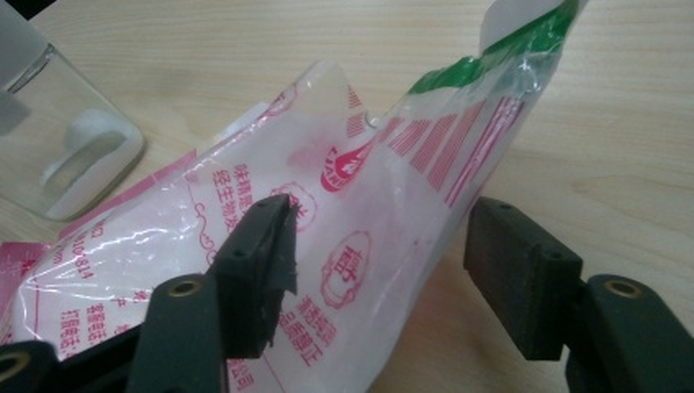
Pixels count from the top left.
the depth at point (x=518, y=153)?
145 millimeters

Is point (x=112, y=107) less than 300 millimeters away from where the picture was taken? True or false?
True

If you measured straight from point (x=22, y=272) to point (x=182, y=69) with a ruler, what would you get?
177 millimeters

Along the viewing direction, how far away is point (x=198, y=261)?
129 millimeters

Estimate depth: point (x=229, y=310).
70 millimeters

